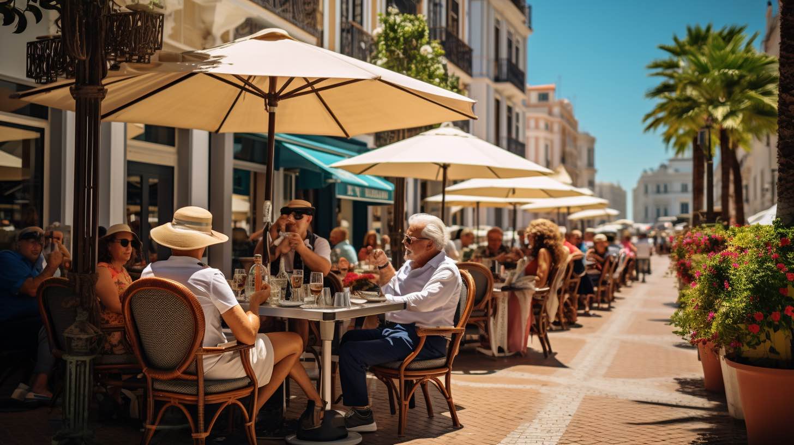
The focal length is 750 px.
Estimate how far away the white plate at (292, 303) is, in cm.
517.6
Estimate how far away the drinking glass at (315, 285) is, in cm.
515.6
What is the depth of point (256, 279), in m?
5.113
